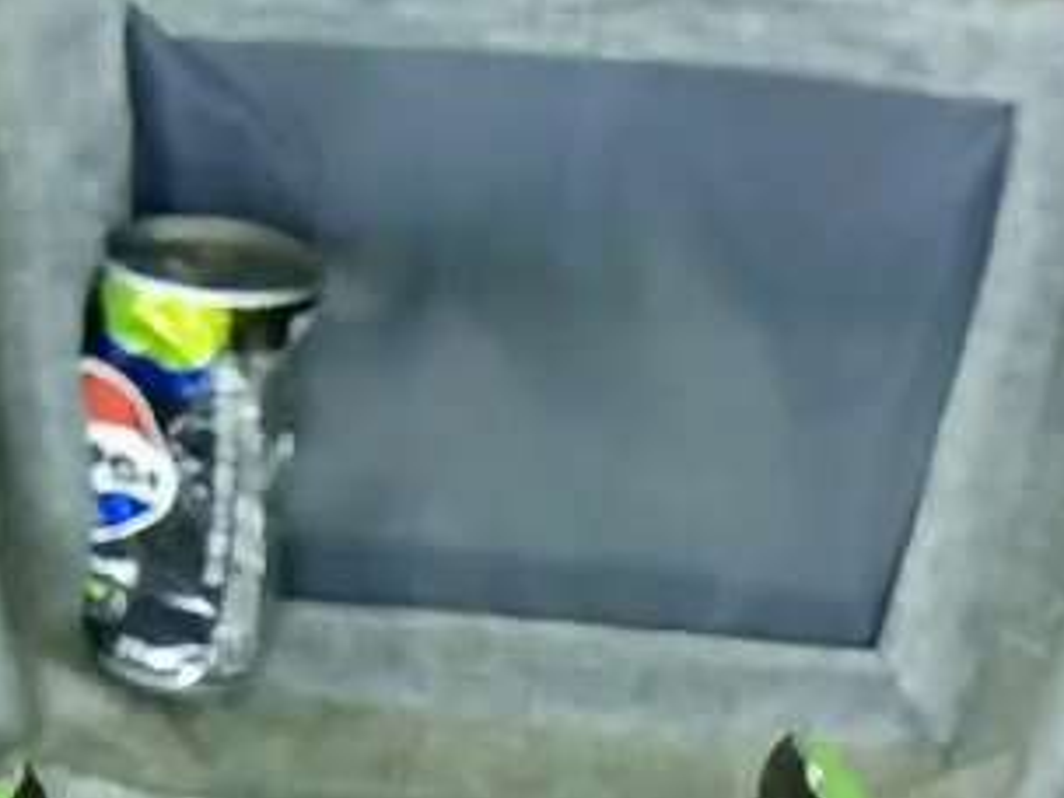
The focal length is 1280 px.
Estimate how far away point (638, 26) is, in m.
0.27
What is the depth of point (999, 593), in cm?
30.4
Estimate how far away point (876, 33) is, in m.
0.26
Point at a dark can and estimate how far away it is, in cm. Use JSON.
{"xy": [204, 302], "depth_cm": 26.3}
